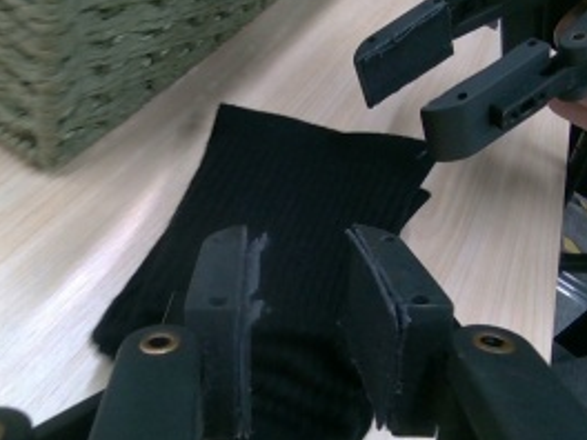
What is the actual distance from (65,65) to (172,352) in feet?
0.342

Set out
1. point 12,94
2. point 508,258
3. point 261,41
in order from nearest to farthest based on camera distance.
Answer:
point 12,94 < point 508,258 < point 261,41

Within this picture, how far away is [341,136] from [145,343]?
167mm

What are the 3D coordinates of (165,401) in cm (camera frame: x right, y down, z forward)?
(-1.6, 2.3, 5.9)

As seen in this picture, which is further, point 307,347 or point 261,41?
point 261,41

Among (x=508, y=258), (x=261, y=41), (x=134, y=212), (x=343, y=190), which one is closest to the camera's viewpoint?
(x=134, y=212)

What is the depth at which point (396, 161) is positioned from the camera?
0.221m

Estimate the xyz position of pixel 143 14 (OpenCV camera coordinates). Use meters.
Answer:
(-0.050, -0.069, 0.159)

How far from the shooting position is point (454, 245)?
227 mm

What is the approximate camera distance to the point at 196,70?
22.4 centimetres

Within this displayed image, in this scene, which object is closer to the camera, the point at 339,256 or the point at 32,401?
the point at 32,401

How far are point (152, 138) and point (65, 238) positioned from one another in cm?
5.7

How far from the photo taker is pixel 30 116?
0.144m

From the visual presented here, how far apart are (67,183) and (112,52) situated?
0.155ft

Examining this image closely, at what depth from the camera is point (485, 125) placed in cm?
15.4

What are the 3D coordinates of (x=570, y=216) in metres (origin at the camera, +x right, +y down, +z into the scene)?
(0.837, -0.009, 1.531)

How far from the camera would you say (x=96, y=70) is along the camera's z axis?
152 mm

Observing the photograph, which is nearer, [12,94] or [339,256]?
[12,94]

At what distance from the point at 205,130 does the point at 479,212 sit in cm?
14.1

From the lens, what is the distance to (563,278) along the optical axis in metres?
1.352

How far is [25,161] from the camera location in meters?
0.160

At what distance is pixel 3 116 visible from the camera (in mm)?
149
